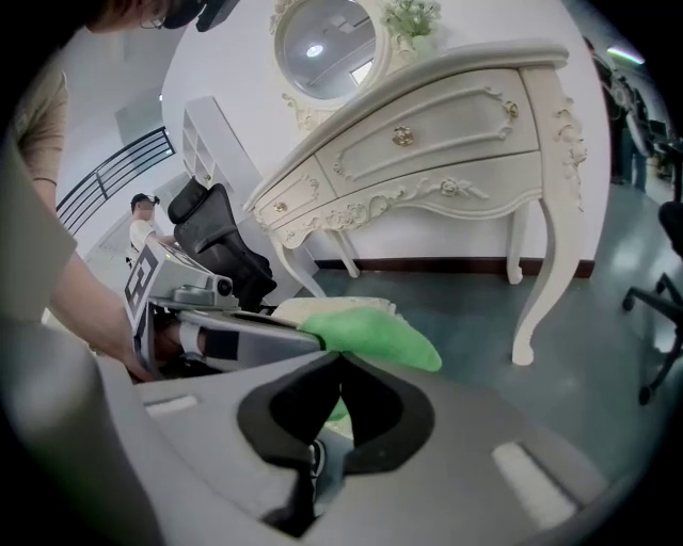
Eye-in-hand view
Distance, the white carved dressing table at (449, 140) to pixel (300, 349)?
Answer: 30.9 centimetres
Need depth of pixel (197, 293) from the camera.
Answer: 10.8 centimetres
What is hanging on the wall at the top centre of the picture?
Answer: A mirror with an ornate frame
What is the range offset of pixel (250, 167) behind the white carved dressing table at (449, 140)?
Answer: 88.7 centimetres
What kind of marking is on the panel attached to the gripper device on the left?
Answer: It has a black and white square marker pattern.
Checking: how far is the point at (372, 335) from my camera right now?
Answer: 11.0 centimetres
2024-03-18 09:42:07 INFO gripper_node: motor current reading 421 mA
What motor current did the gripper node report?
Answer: 421 mA
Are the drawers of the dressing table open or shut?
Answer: The drawers are shut.
